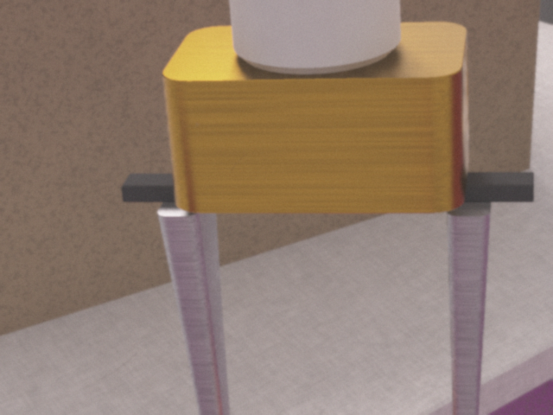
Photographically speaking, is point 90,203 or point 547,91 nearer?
point 90,203

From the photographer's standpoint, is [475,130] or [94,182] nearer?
[94,182]

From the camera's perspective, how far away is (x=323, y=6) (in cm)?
43.9

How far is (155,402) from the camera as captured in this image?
841mm

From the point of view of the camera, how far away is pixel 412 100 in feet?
1.456

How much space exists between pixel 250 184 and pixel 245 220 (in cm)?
46.2

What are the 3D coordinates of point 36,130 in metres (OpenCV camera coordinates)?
(-0.131, -0.042, 0.827)

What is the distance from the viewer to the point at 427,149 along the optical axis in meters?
0.449

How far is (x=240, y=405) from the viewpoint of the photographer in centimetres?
83.6

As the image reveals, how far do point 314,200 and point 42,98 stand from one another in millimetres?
386

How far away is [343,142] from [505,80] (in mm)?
518

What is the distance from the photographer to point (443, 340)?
0.871 metres

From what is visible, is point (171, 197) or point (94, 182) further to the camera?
point (94, 182)

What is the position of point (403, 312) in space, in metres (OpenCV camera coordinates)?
(0.075, 0.062, 0.893)

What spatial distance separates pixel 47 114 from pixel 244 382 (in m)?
0.185

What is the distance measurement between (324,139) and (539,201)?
21.42 inches

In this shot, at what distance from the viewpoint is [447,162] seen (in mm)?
452

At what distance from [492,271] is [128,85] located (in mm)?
252

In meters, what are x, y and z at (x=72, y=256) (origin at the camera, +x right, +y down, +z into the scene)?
(-0.120, 0.029, 0.884)

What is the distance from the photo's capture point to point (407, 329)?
88.0cm

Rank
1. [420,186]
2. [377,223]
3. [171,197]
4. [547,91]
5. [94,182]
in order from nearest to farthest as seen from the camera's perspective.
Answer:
1. [420,186]
2. [171,197]
3. [94,182]
4. [377,223]
5. [547,91]

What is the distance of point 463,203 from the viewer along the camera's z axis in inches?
18.82

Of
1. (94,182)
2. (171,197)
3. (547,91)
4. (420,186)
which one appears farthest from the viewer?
(547,91)
